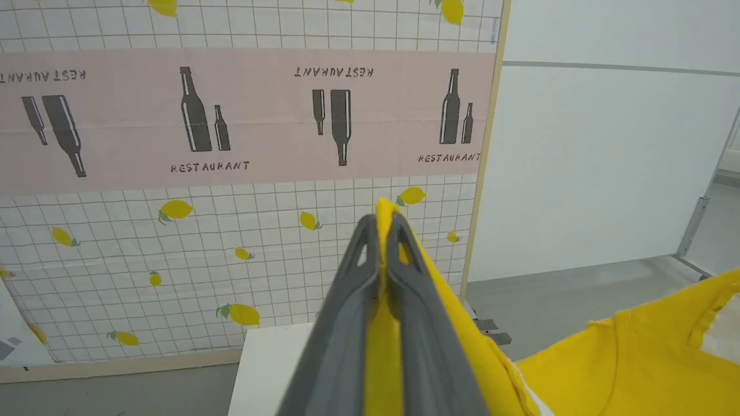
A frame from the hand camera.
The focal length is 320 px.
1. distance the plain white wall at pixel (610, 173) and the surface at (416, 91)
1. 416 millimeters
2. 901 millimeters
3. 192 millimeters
2. 901 millimeters
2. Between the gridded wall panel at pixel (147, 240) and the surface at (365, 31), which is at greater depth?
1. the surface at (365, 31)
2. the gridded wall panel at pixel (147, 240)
2. the gridded wall panel at pixel (147, 240)
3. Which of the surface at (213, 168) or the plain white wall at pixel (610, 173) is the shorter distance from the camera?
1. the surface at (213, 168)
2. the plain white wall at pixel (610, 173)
1. the surface at (213, 168)
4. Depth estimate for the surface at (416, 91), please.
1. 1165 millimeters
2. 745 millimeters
2. 745 millimeters
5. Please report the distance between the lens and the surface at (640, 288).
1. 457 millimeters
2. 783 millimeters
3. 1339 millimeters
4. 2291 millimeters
3. 1339 millimeters
